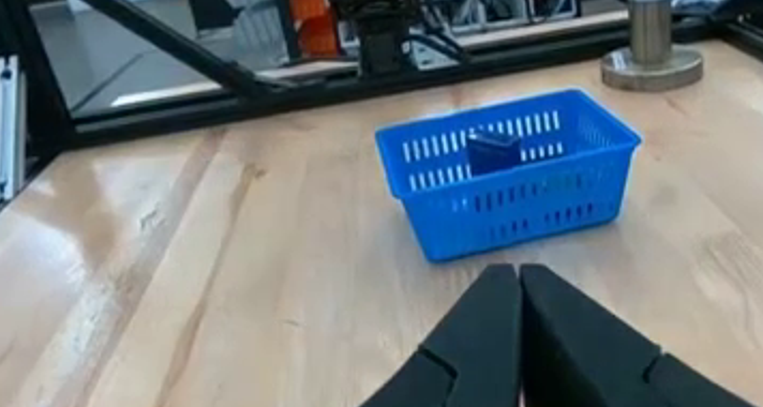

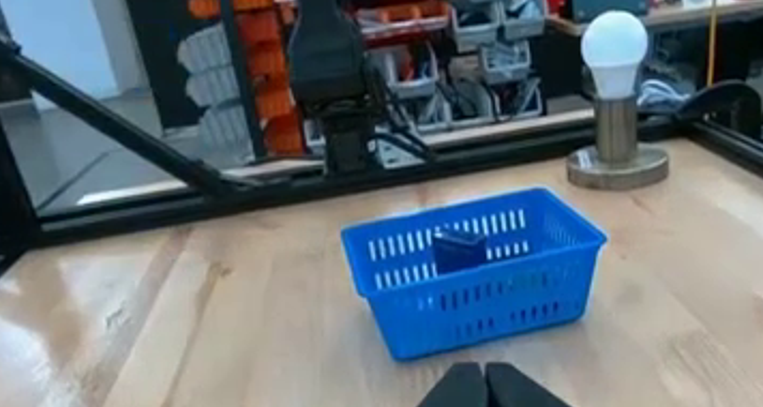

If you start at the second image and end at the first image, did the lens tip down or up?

Down.

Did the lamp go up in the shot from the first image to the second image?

No.

